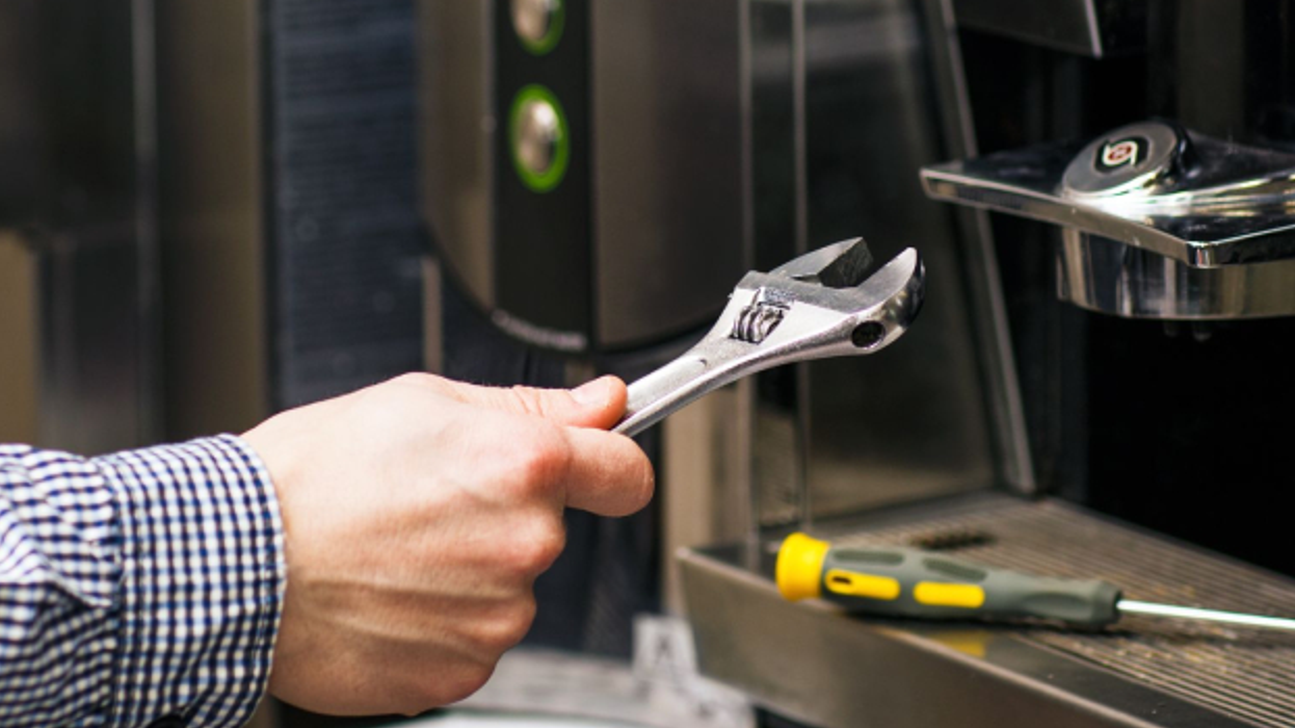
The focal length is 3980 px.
Query: distance the shirt cuff at (196, 589) and the adjustable wrench at (786, 327)
Report lengths in feet.
Result: Approximately 0.7ft
Query: the depth at the adjustable wrench at (786, 327) in feet?
Result: Approximately 4.1ft
